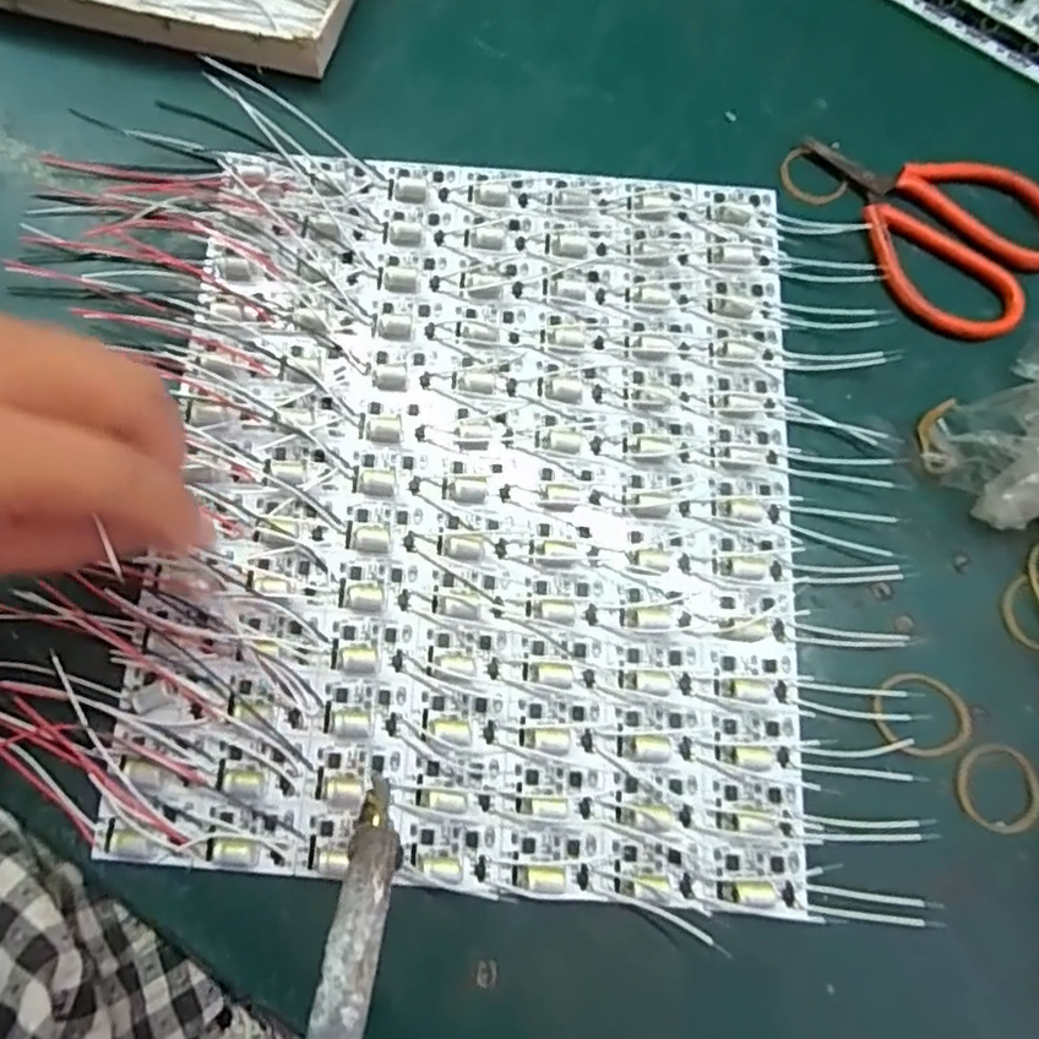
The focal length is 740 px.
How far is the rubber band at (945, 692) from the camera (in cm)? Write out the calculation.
Edges: (874, 720), (973, 720)
Physical size ≈ 3.5 cm
Apparent size = 973 - 874 = 99 px
Distance from the camera = focal length · physical size / apparent size = 740 · 3.5 / 99 = 26.2 cm
